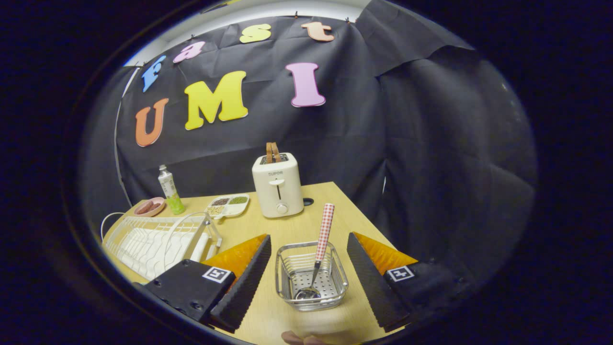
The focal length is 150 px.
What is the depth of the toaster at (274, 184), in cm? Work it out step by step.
True size: about 12.1 cm
Endpoints: (255, 188), (300, 181)
Size in pixels = sqrt((300 - 255)^2 + (188 - 181)^2) = 46 px
Depth = focal length * true size / size in pixels = 150 * 12.1 / 46 = 39.5 cm
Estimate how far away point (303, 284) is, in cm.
19.8
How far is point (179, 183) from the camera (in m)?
0.600
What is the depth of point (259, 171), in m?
0.377
